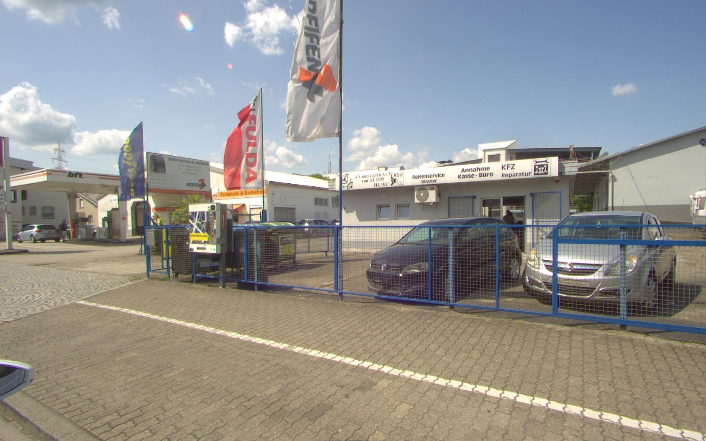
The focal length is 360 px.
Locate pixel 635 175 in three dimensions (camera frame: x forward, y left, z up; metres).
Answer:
(26.95, -21.10, 3.70)

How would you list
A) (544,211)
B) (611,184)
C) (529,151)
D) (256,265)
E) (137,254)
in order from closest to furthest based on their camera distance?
(256,265)
(544,211)
(137,254)
(611,184)
(529,151)

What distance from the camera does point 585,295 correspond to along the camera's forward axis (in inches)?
208

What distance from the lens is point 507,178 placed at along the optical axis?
12.9 meters

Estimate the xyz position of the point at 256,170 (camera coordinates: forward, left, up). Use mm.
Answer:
(13004, 3486, 1954)

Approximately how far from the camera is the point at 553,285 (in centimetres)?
544

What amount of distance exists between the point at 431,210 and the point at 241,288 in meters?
9.47

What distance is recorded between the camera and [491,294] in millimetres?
6704

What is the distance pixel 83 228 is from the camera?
31.2 metres

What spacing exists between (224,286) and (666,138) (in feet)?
103

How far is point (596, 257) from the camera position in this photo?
4.97 meters

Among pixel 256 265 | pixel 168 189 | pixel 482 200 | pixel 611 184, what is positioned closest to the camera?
pixel 256 265

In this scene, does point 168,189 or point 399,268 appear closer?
point 399,268

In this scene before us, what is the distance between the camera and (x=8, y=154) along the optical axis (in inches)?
788

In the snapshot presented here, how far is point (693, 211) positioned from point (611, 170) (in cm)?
731

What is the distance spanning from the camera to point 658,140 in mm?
25887

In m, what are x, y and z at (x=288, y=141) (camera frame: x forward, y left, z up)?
(5.96, 1.07, 1.36)

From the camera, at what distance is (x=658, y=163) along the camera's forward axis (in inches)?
1033

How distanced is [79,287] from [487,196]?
1299 centimetres

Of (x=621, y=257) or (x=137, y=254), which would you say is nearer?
(x=621, y=257)

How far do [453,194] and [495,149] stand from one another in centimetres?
6536

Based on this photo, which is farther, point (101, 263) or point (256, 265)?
point (101, 263)

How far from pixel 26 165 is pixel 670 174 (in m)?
68.5
